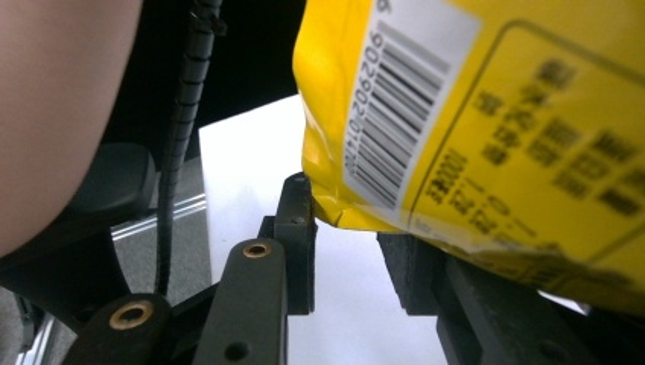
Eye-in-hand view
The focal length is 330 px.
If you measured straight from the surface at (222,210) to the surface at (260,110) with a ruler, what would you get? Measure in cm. Around 14.4 cm.
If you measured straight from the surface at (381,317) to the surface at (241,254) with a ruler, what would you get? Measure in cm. Around 15.6 cm.
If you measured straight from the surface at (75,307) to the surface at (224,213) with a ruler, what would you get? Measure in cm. Around 16.6 cm.
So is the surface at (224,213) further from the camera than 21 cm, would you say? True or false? True.
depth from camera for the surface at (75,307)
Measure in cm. Around 29.7 cm.
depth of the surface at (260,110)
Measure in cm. Around 37.9 cm.
